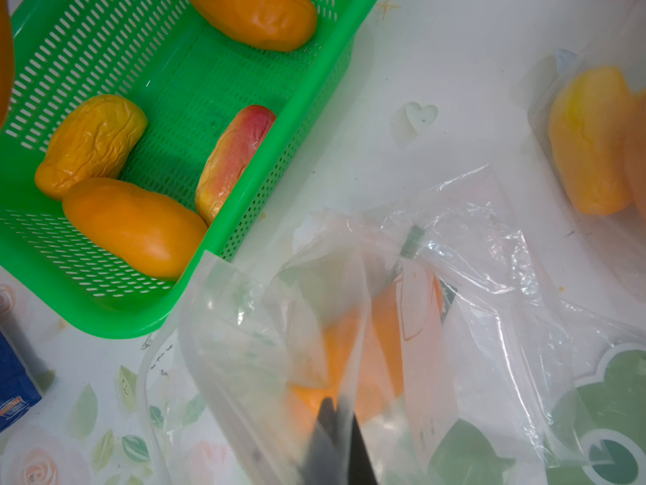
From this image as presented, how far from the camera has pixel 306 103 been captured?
0.205 metres

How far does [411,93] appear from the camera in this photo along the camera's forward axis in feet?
0.958

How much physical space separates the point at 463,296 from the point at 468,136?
152 millimetres

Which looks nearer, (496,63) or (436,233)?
(436,233)

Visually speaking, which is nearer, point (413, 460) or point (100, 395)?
point (413, 460)

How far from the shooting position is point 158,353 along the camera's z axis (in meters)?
0.272

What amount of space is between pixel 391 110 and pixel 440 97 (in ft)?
0.175

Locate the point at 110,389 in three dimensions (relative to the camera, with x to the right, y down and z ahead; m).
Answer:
(-0.210, 0.136, 0.272)

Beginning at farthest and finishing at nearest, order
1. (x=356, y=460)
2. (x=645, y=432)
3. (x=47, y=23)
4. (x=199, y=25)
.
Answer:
1. (x=199, y=25)
2. (x=47, y=23)
3. (x=645, y=432)
4. (x=356, y=460)

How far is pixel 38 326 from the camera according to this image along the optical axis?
0.295 metres

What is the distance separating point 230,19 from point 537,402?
0.437 meters

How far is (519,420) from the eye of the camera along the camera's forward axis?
22.3 cm

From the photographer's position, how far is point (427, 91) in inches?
11.43

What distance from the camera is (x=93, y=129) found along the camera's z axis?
27.3cm

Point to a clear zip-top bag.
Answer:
[479,314]

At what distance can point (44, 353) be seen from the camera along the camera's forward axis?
0.947 ft

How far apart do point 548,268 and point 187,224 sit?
328 millimetres

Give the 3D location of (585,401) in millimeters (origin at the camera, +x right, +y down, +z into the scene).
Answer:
(227, 128, 218)
